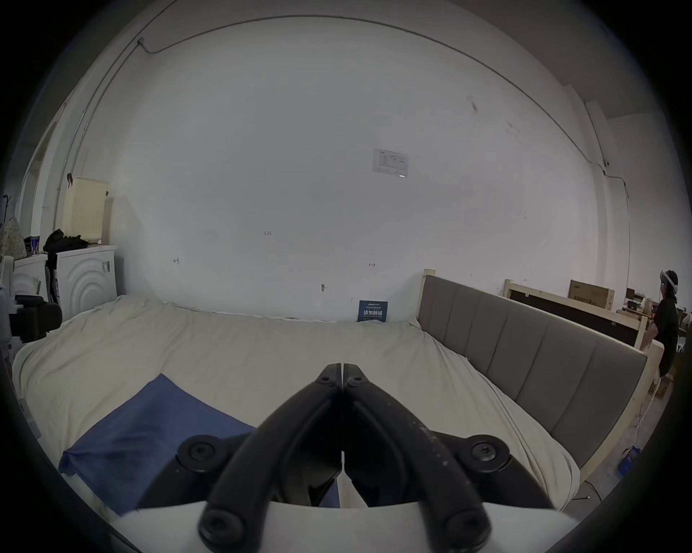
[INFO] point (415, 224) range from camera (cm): 118.6
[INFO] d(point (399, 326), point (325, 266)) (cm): 54.1
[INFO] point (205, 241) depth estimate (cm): 103.6
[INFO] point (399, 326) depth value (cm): 110.7
